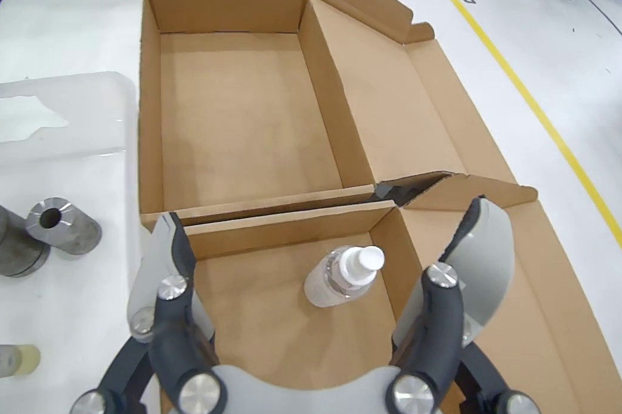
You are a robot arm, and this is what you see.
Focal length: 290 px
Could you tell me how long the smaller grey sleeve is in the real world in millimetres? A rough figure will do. 59
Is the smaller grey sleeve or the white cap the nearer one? white cap
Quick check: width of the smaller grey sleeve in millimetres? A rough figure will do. 38
